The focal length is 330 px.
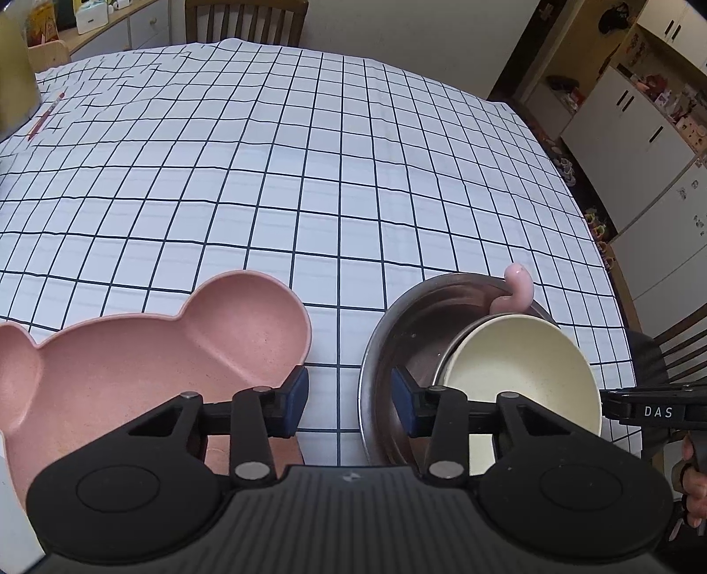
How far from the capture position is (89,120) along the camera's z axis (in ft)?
0.972

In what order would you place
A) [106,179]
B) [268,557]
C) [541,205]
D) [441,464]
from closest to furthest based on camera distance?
[268,557] < [441,464] < [106,179] < [541,205]

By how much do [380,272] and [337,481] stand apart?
0.233 meters

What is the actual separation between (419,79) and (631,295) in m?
1.832

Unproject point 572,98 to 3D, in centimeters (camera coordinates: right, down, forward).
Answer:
(174.3, -154.0, 181.4)

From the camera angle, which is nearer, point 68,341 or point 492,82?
point 68,341

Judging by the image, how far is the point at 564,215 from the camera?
0.408m

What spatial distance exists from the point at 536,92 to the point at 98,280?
3.240m

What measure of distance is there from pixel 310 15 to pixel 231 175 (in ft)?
3.255

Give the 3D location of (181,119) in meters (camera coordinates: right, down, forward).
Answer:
(-0.205, -0.214, 0.325)

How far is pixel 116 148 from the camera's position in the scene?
0.932 ft

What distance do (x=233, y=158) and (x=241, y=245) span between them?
0.375 ft

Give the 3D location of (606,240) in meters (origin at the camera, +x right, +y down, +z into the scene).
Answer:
(1.664, -0.353, 1.647)

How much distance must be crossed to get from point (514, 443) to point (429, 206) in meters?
0.302

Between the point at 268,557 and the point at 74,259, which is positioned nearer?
the point at 268,557

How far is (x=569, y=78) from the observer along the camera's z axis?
1904 mm

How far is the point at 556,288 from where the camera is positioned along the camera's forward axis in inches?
12.94

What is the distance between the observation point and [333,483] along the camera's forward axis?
0.056m

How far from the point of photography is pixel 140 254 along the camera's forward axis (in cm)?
23.7

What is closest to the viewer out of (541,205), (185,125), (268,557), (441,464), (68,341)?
(268,557)

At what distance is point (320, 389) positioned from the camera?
0.734 ft

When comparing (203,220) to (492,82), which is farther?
(492,82)

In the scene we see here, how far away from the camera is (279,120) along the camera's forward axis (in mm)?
354
